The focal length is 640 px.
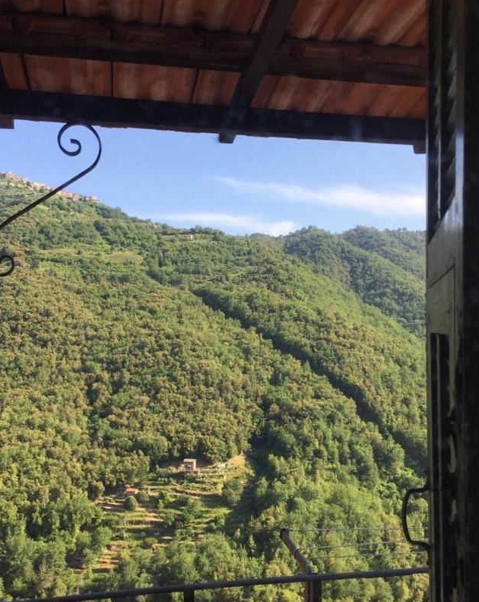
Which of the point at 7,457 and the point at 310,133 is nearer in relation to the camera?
the point at 310,133

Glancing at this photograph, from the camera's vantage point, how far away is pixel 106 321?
21106 millimetres

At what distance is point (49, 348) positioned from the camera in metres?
19.6

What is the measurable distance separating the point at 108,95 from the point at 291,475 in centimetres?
1819

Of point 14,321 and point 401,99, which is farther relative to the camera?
point 14,321

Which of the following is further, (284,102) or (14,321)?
(14,321)

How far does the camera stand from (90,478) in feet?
58.1

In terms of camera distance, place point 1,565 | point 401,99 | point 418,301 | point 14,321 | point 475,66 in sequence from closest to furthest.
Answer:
point 475,66 → point 401,99 → point 1,565 → point 14,321 → point 418,301

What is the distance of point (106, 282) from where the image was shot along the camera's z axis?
2195cm

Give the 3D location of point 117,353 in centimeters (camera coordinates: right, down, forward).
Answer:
(-386, 164, 2011)

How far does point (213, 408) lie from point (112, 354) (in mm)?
3607

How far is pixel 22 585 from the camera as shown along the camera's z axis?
1572 centimetres

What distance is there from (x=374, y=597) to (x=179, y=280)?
12.0 metres

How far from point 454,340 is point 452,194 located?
19 centimetres

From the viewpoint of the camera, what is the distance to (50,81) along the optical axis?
5.78ft

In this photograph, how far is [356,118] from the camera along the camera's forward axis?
196cm

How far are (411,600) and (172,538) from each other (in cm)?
636

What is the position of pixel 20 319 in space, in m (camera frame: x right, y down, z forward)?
(-6.87, 0.59, 19.93)

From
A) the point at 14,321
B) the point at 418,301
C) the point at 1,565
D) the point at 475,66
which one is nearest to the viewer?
the point at 475,66

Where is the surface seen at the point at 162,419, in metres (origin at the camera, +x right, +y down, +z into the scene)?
(-2.34, 3.58, 19.33)

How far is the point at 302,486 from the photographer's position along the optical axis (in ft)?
61.1

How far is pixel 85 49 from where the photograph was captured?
1.59m

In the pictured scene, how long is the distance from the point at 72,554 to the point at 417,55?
1741 cm
